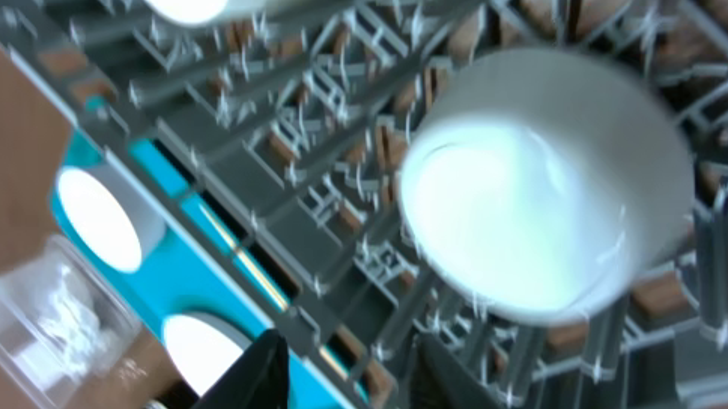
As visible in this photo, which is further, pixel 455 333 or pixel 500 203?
pixel 455 333

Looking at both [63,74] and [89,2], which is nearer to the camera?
[63,74]

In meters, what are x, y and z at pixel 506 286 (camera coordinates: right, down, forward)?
(0.060, 0.034, 0.211)

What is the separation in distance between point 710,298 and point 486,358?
16.7 cm

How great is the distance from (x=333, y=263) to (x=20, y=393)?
1.023 m

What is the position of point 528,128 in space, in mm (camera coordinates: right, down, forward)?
(58, -27, 173)

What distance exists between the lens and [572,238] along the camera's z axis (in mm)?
185

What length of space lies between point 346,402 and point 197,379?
0.414 meters

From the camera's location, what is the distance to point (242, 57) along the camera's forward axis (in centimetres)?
32.9

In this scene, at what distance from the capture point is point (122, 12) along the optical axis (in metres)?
0.357

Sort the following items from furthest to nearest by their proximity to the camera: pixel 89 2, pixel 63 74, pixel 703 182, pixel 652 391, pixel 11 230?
pixel 11 230, pixel 89 2, pixel 63 74, pixel 652 391, pixel 703 182

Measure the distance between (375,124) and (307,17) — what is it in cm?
9.3

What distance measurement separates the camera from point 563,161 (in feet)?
0.564

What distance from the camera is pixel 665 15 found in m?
0.202

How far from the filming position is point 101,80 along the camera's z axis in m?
0.334

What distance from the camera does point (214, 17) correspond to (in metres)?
0.193

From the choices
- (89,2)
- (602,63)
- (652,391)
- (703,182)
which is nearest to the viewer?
(602,63)

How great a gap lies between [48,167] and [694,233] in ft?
2.194

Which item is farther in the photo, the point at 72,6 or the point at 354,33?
the point at 72,6

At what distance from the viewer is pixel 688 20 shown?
20.4 cm

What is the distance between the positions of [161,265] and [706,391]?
52.0cm

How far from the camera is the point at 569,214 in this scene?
0.180 meters

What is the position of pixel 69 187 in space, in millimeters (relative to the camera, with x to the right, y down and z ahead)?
(-301, -18, 487)
